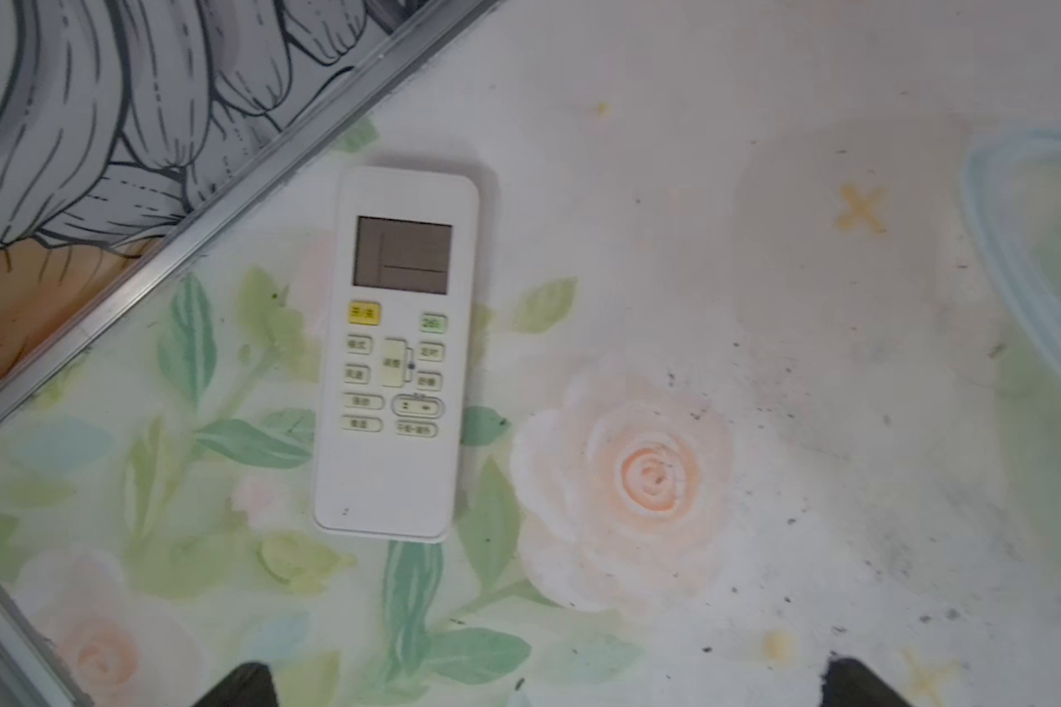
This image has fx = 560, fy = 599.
To have a horizontal scan of the image reach the white plastic remote control @ (407,216) before the yellow cross @ (859,201), should it begin at the right or left edge?

Left

Suppose the white plastic remote control @ (407,216) gets carried past the yellow cross @ (859,201) to its far side. Would it go left or right across the image?

Right

